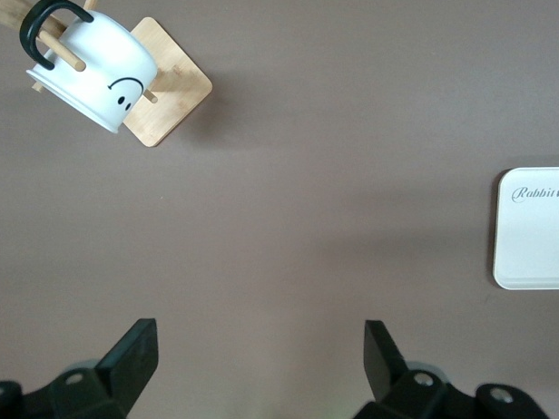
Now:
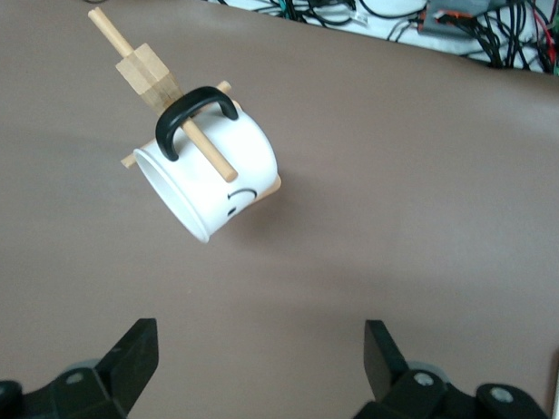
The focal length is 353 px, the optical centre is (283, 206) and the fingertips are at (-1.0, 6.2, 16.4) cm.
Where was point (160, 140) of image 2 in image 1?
[29, 53]
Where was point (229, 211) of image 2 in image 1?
[118, 101]
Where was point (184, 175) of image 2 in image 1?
[64, 79]
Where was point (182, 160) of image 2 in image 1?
[57, 67]
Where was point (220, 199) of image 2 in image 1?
[102, 93]
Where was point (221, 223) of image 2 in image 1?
[119, 113]
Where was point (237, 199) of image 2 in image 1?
[120, 88]
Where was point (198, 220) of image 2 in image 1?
[96, 116]
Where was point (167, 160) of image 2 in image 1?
[47, 71]
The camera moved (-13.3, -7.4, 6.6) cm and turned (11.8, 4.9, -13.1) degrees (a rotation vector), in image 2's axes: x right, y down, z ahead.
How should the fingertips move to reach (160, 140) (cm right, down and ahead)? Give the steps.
Match in image 1: (29, 53)
Lens distortion: small
Without the rotation = (29, 53) rotated by (-11.8, -4.9, 13.1) degrees = (37, 72)
Disparity in x = 37 − 160 = -123 px
Pixels from centre = 37 − 283 = -246 px
Depth = (focal length × move right − pixels from centre × move ahead) ÷ disparity = (353 × (-13.3) − (-246) × 6.6) ÷ (-123) = (-4694.9 − (-1623.6)) ÷ (-123) = -3071.3 ÷ (-123) = 25.0 cm
Right of the camera = (x − centre x) × depth ÷ focal length = (160 − 283) × 25.0 ÷ 353 = -8.7 cm
Down from the camera = (y − centre y) × depth ÷ focal length = (140 − 206) × 25.0 ÷ 353 = -4.7 cm
From the fingertips = (right, down, depth) − fingertips = (-8.7, -4.7, 25.0) − (-1.0, 6.2, 16.4) = (-7.7, -10.9, 8.6) cm
Between the fingers? no
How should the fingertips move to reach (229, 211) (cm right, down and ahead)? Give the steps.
Match in image 1: (118, 101)
Lens distortion: small
Without the rotation = (118, 101) rotated by (-11.8, -4.9, 13.1) degrees = (109, 136)
Disparity in x = 109 − 229 = -120 px
Pixels from centre = 109 − 283 = -174 px
Depth = (focal length × move right − pixels from centre × move ahead) ÷ disparity = (353 × (-13.3) − (-174) × 6.6) ÷ (-120) = (-4694.9 − (-1148.4)) ÷ (-120) = -3546.5 ÷ (-120) = 29.6 cm
Right of the camera = (x − centre x) × depth ÷ focal length = (229 − 283) × 29.6 ÷ 353 = -4.5 cm
Down from the camera = (y − centre y) × depth ÷ focal length = (211 − 206) × 29.6 ÷ 353 = 0.4 cm
From the fingertips = (right, down, depth) − fingertips = (-4.5, 0.4, 29.6) − (-1.0, 6.2, 16.4) = (-3.5, -5.8, 13.2) cm
Between the fingers? no
